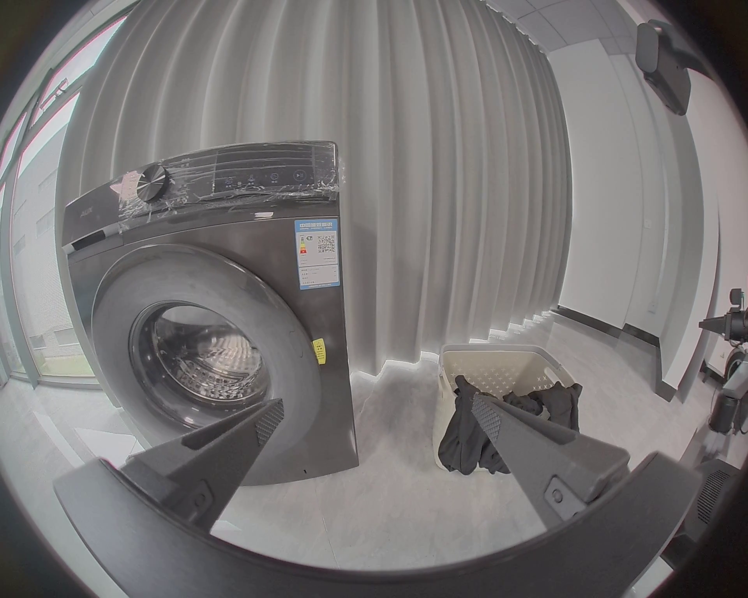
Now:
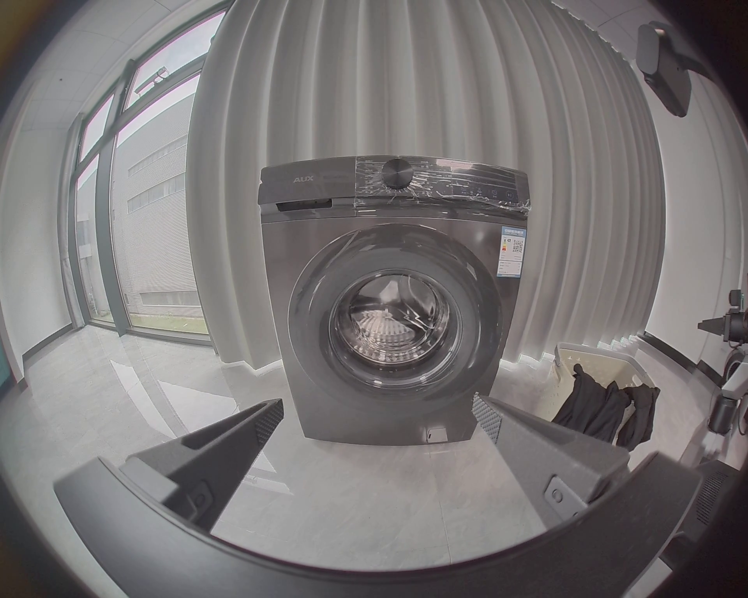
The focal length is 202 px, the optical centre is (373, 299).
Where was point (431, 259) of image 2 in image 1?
[193, 284]
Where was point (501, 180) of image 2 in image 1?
[288, 157]
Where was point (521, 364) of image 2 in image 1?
[423, 362]
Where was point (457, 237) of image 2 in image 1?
[230, 247]
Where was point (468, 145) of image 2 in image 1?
[322, 131]
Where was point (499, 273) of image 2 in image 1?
[304, 285]
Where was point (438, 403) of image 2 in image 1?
[280, 445]
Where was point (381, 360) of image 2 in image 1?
[218, 398]
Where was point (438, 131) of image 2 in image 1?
[293, 120]
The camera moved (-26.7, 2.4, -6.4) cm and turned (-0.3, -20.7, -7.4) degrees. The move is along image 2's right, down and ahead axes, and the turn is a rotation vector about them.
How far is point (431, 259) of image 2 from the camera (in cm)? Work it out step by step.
In image 1: (193, 284)
Lens distortion: too large to triangulate
Depth ≈ 37.3 cm
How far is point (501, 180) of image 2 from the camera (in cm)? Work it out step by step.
In image 1: (288, 157)
Lens distortion: too large to triangulate
Depth ≈ 33.8 cm
